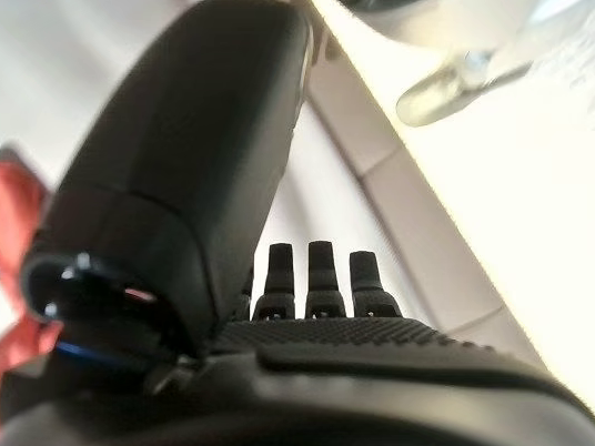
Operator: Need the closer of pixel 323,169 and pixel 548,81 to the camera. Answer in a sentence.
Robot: Comparing how far pixel 323,169 and pixel 548,81 are from the camera, the nearer is pixel 323,169.
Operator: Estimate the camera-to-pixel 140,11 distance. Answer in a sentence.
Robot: The z-distance from the camera to pixel 140,11 is 31.5cm.
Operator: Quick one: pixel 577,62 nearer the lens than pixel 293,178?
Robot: No
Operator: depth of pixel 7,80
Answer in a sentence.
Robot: The distance between the lens and pixel 7,80 is 31.5cm.
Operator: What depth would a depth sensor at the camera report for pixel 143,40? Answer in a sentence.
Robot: Pixel 143,40 has a depth from the camera of 31.2cm.
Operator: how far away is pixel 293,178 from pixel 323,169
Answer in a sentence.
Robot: As the crow flies, pixel 323,169 to pixel 293,178 is 4.0cm.
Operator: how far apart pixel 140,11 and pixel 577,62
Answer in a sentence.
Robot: Measured in 3D, the distance from pixel 140,11 to pixel 577,62 is 51.7cm.
